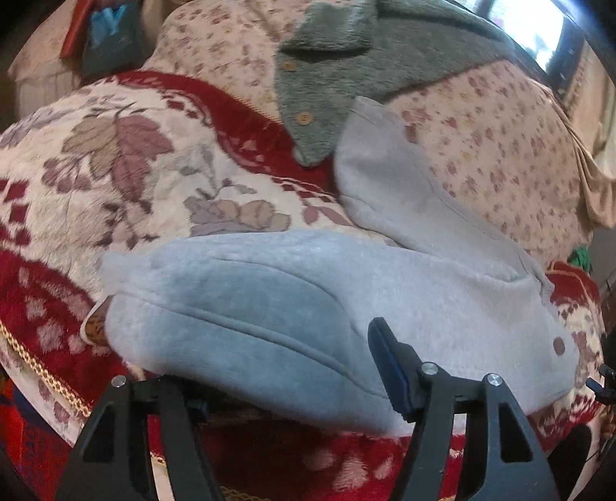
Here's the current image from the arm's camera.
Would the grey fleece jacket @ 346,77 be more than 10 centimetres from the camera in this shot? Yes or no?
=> yes
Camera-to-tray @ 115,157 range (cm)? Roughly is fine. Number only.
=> not found
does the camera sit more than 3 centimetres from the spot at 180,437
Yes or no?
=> yes
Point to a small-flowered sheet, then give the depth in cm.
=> 481,135, 38 centimetres
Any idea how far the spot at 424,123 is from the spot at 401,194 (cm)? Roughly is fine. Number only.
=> 19
